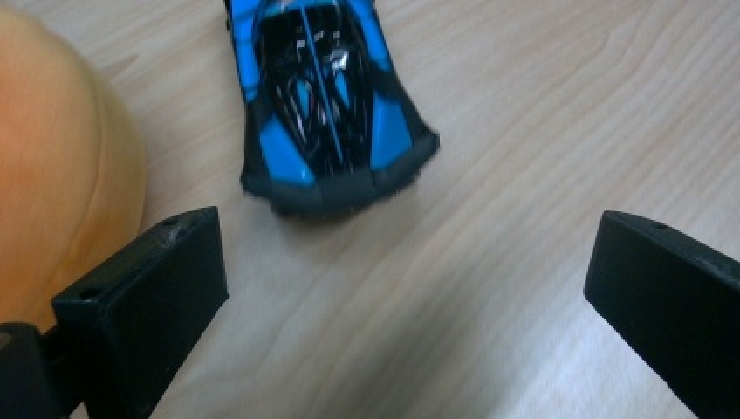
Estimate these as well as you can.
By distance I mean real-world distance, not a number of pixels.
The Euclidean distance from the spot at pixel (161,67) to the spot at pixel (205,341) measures 0.136 m.
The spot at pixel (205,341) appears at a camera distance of 0.138 m.
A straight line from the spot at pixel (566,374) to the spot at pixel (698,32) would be 0.184 m long.
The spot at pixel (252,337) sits 0.138 m from the camera.
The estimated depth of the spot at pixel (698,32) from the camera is 0.188 m.
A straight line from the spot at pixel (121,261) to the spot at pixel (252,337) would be 0.083 m long.
